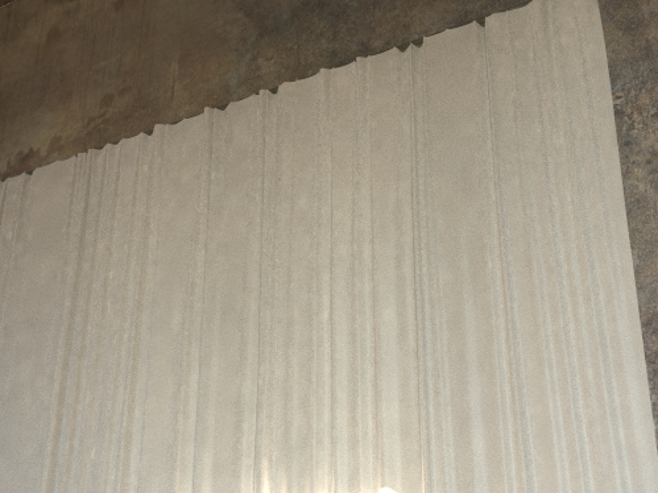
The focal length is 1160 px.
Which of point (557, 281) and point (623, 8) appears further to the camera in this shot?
point (623, 8)

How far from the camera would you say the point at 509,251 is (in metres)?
9.13

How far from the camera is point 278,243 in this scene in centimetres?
1020

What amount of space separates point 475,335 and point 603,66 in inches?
96.8

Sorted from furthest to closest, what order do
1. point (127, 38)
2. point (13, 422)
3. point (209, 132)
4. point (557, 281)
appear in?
point (127, 38), point (209, 132), point (13, 422), point (557, 281)

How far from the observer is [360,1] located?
37.8 feet

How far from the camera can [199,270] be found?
1043cm

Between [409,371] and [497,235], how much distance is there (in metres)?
1.27

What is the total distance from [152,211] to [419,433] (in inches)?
150

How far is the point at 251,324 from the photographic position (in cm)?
981

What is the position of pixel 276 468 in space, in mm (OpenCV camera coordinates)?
(-408, 1739, 8988)

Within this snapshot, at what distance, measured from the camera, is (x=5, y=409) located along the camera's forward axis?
10.5 meters

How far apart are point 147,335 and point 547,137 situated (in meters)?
3.80

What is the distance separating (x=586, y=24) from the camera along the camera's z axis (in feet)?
32.6

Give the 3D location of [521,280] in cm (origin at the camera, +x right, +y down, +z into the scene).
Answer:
(145, 27, 894)

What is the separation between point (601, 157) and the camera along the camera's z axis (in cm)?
925

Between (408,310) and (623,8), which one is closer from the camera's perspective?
(408,310)

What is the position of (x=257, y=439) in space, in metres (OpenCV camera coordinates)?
(-0.56, 1.52, 9.08)

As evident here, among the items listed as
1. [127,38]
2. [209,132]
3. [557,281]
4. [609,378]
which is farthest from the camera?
[127,38]

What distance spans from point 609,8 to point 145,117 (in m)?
4.61

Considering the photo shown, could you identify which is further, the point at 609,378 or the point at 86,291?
the point at 86,291

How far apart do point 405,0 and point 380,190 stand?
87.8 inches

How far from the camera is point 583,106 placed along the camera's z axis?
9.54m
